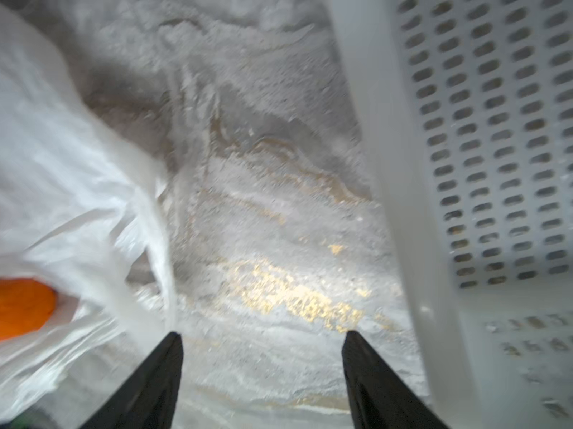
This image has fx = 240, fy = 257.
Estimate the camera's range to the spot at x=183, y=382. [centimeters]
24.3 centimeters
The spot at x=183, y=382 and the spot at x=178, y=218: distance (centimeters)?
16.4 centimeters
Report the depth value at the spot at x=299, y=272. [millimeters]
200 millimeters
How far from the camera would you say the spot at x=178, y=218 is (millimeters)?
206 millimeters
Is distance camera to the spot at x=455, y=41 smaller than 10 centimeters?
No
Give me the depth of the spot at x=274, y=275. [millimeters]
204 millimeters
